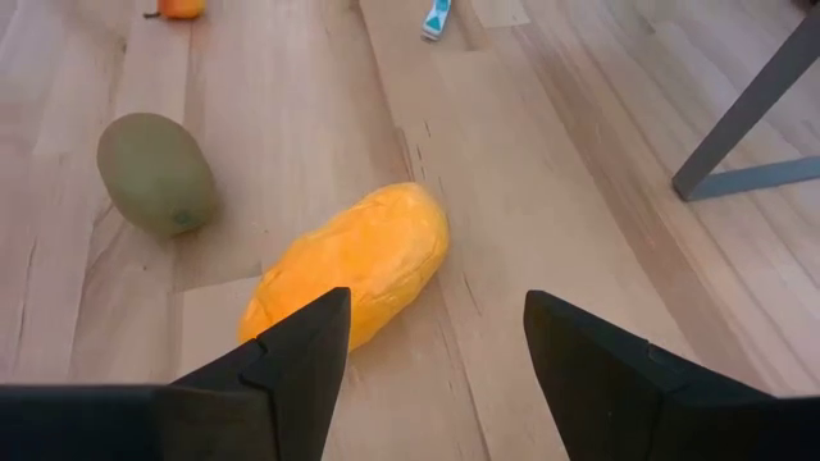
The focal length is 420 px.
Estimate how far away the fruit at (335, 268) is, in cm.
18.4
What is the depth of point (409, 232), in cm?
18.6
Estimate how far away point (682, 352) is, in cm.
20.3
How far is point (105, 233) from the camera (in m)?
0.233
